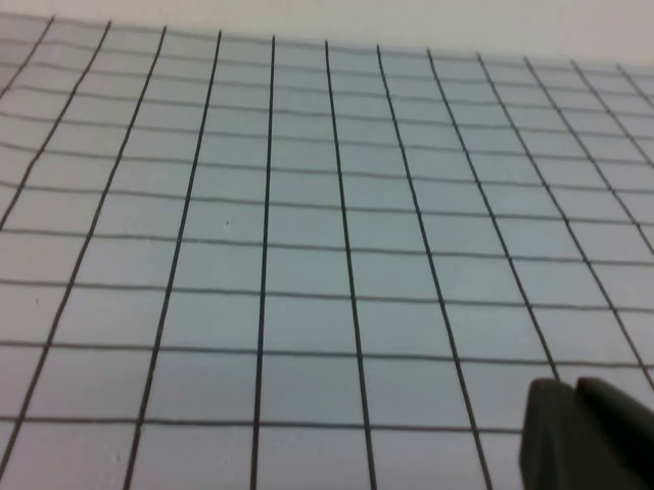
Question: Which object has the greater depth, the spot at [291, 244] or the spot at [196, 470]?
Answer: The spot at [291, 244]

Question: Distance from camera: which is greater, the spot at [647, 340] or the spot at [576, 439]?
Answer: The spot at [647, 340]

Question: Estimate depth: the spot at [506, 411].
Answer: Roughly 312 millimeters

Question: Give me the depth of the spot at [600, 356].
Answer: Roughly 351 millimeters

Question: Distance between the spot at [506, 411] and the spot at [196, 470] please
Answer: Roughly 155 millimeters

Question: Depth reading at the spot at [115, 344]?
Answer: Roughly 301 millimeters

